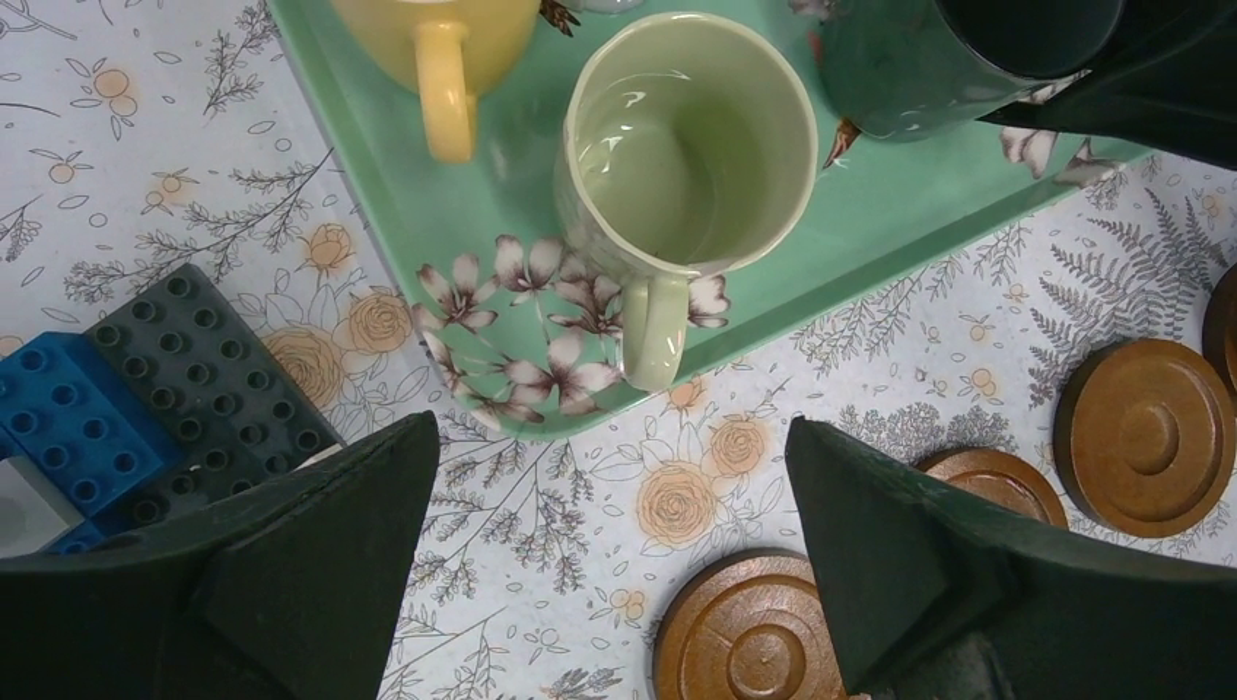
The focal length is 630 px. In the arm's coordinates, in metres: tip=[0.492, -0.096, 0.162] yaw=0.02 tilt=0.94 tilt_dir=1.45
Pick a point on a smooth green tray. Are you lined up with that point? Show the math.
Smooth green tray: at (912, 197)
Going straight down, the gripper lands at: (561, 415)
Offset right in the picture ≈ 0.180 m
Offset up in the picture ≈ 0.109 m
Picture right, in the arm's axes = (cos(yaw), sin(yaw)) = (cos(0.02), sin(0.02)) = (1.000, 0.020)
Picture up, in the arm's axes = (-sin(yaw), cos(yaw)) = (-0.020, 1.000)
Move = offset right * picture right + offset up * picture up = 0.180 * (1.000, 0.020) + 0.109 * (-0.020, 1.000) = (0.178, 0.113) m
Goal = tip + move = (0.492, -0.096) + (0.178, 0.113) = (0.670, 0.017) m
Length of the move = sqrt(0.178^2 + 0.113^2) = 0.211 m
Lined up (within 0.02 m)? 0.211 >= 0.02, so no
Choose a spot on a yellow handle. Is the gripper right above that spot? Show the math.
Yellow handle: at (448, 105)
Going straight down, the gripper lands at: (561, 415)
Offset right in the picture ≈ -0.043 m
Offset up in the picture ≈ 0.098 m
Picture right, in the arm's axes = (cos(yaw), sin(yaw)) = (cos(0.02), sin(0.02)) = (1.000, 0.020)
Picture up, in the arm's axes = (-sin(yaw), cos(yaw)) = (-0.020, 1.000)
Move = offset right * picture right + offset up * picture up = -0.043 * (1.000, 0.020) + 0.098 * (-0.020, 1.000) = (-0.045, 0.097) m
Goal = tip + move = (0.492, -0.096) + (-0.045, 0.097) = (0.447, 0.001) m
Length of the move = sqrt((-0.045)^2 + 0.097^2) = 0.107 m
Lined up (within 0.02 m)? 0.107 >= 0.02, so no
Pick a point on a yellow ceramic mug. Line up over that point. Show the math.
Yellow ceramic mug: at (444, 44)
Going straight down, the gripper lands at: (561, 415)
Offset right in the picture ≈ -0.045 m
Offset up in the picture ≈ 0.116 m
Picture right, in the arm's axes = (cos(yaw), sin(yaw)) = (cos(0.02), sin(0.02)) = (1.000, 0.020)
Picture up, in the arm's axes = (-sin(yaw), cos(yaw)) = (-0.020, 1.000)
Move = offset right * picture right + offset up * picture up = -0.045 * (1.000, 0.020) + 0.116 * (-0.020, 1.000) = (-0.047, 0.115) m
Goal = tip + move = (0.492, -0.096) + (-0.047, 0.115) = (0.445, 0.019) m
Length of the move = sqrt((-0.047)^2 + 0.115^2) = 0.124 m
Lined up before moving (within 0.02 m)? 0.124 >= 0.02, so no
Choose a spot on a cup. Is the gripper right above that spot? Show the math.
Cup: at (929, 61)
Going straight down, the gripper lands at: (561, 415)
Offset right in the picture ≈ 0.138 m
Offset up in the picture ≈ 0.139 m
Picture right, in the arm's axes = (cos(yaw), sin(yaw)) = (cos(0.02), sin(0.02)) = (1.000, 0.020)
Picture up, in the arm's axes = (-sin(yaw), cos(yaw)) = (-0.020, 1.000)
Move = offset right * picture right + offset up * picture up = 0.138 * (1.000, 0.020) + 0.139 * (-0.020, 1.000) = (0.135, 0.142) m
Goal = tip + move = (0.492, -0.096) + (0.135, 0.142) = (0.627, 0.046) m
Length of the move = sqrt(0.135^2 + 0.142^2) = 0.196 m
Lined up (within 0.02 m)? 0.196 >= 0.02, so no
